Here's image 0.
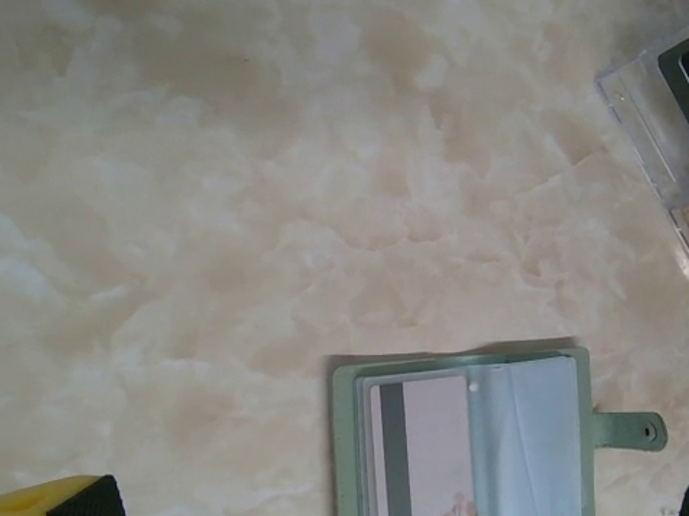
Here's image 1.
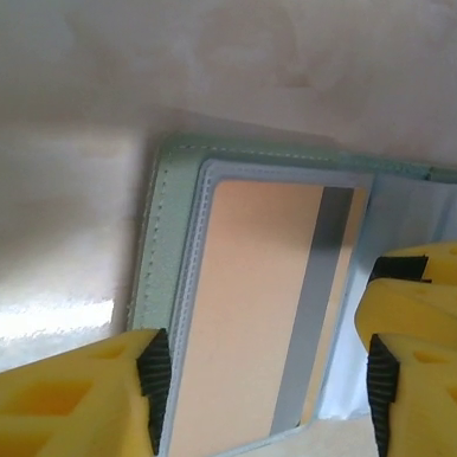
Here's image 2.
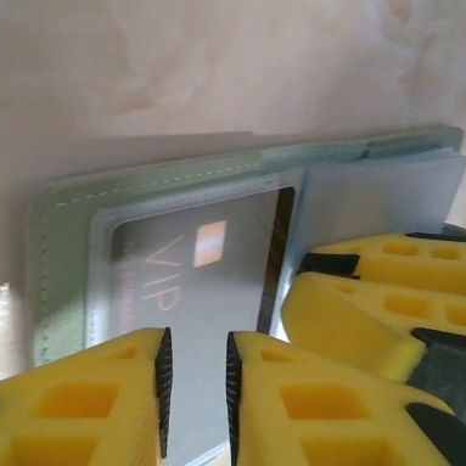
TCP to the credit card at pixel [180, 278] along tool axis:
23 mm
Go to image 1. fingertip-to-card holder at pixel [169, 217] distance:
44 mm
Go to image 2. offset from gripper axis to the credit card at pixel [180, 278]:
Left 5 mm / up 1 mm
